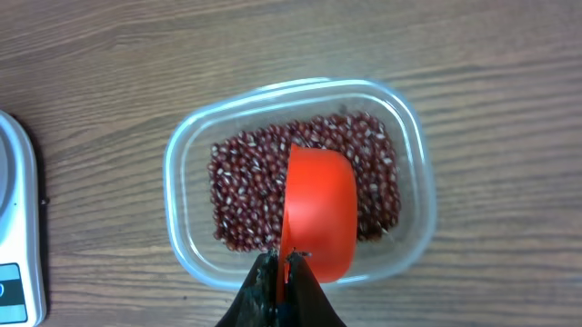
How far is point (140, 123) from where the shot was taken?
0.917ft

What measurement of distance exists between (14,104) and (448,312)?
1.498 ft

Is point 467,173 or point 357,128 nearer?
point 357,128

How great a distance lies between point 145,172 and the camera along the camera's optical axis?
0.274 m

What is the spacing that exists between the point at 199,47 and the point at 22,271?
26.0 cm

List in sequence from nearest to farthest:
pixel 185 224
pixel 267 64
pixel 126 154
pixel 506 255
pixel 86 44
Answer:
pixel 185 224 < pixel 506 255 < pixel 267 64 < pixel 126 154 < pixel 86 44

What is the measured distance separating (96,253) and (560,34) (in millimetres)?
425

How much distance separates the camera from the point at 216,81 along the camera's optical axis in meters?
0.267

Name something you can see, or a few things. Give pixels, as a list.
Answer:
- clear tub (182, 163)
- red scoop (317, 213)

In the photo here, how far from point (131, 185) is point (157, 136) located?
0.172 feet

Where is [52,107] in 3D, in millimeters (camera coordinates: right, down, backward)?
(-245, -56, -303)

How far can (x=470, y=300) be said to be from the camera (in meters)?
0.211

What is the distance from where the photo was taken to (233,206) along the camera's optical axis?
22.0 centimetres

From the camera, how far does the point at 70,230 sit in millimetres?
284

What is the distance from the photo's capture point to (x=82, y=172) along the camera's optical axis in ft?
0.944

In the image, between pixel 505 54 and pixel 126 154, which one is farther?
pixel 126 154

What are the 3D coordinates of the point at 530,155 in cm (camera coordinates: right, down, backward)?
(17.5, -0.4, -21.2)

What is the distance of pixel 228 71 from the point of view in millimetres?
266
